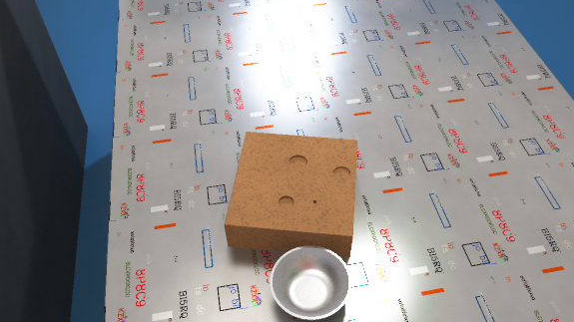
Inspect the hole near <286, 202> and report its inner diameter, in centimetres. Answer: 2 cm
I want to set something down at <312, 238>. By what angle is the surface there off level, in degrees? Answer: 90°
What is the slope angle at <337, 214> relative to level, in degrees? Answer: 0°
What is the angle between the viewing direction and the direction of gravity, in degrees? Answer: 41°
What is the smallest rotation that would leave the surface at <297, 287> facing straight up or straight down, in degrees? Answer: 0°
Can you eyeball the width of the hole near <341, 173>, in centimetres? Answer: 2 cm
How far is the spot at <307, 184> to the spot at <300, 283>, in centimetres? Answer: 13 cm
